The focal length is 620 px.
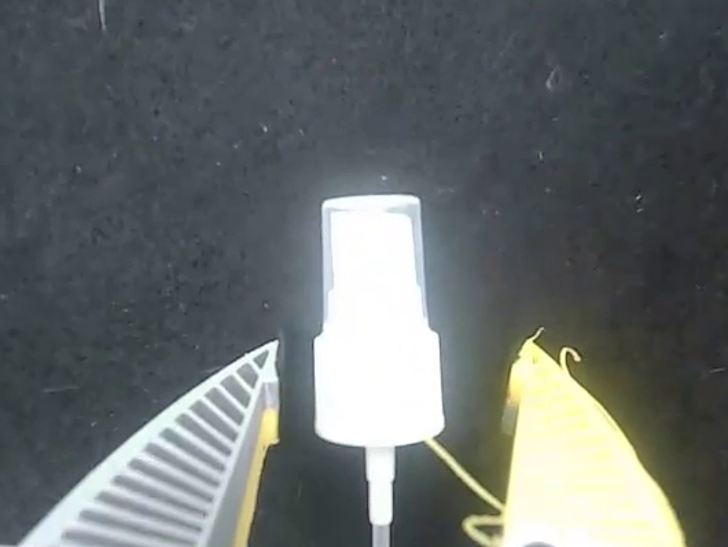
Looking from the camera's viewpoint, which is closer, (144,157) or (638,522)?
(638,522)

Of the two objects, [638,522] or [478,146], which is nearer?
[638,522]

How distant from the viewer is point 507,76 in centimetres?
12.7

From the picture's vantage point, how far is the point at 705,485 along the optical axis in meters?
0.134

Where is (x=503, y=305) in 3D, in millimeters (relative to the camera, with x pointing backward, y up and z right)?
(-132, -7, 29)

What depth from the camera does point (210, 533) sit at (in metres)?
0.083

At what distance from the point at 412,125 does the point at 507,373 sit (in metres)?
0.056

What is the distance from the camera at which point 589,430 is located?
0.337ft

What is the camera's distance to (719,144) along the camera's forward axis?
127 mm

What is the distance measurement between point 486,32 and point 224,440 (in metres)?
0.092

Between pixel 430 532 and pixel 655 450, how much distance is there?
0.167ft

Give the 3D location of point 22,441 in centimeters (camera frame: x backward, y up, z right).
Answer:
(-13.7, -3.7, -7.5)

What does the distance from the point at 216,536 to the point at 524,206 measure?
0.085 meters

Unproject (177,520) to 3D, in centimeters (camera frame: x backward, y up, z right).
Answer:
(-8.5, -3.3, -2.5)

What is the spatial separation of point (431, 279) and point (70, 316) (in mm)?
78

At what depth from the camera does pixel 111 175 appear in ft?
0.430

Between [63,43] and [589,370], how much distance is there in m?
0.128

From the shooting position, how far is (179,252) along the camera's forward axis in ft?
0.436

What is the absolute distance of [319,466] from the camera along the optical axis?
0.136 meters

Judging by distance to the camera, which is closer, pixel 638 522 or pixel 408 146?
pixel 638 522

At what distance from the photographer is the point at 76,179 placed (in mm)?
131
